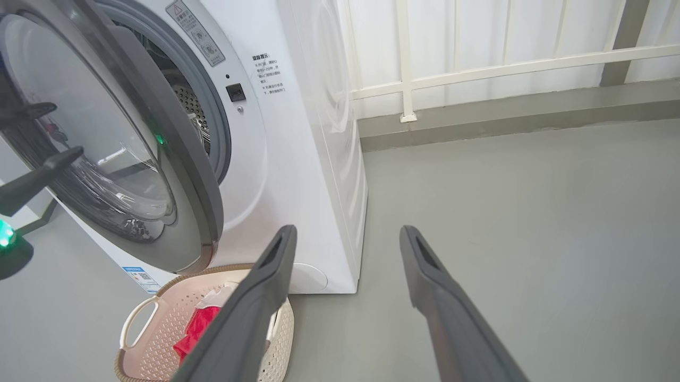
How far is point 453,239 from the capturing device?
2.394 ft

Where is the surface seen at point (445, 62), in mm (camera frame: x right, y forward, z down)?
(497, 1191, -703)

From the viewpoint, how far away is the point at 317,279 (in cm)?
60.0

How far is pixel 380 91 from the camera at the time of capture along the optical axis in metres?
1.242

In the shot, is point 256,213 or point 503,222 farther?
point 503,222

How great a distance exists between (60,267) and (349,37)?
156.8cm

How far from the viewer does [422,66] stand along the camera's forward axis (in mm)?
1214

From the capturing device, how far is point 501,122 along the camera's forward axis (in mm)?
1112

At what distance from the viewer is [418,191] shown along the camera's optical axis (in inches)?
36.92

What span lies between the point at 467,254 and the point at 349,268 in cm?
32.9

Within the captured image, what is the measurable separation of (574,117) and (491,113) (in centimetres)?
31.7

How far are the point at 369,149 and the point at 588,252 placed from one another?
2.969 feet

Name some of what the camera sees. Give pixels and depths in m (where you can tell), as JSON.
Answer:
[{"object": "steel drum", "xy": [187, 106]}, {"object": "washing machine", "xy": [297, 159], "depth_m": 0.413}]

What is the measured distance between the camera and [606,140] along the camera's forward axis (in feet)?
3.109

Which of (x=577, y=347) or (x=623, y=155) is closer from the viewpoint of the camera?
(x=577, y=347)

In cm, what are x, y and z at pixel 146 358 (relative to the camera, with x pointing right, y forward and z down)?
(-37.7, 50.7, 28.3)

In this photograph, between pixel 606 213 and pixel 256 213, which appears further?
pixel 606 213

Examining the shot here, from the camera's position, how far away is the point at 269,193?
46.3cm
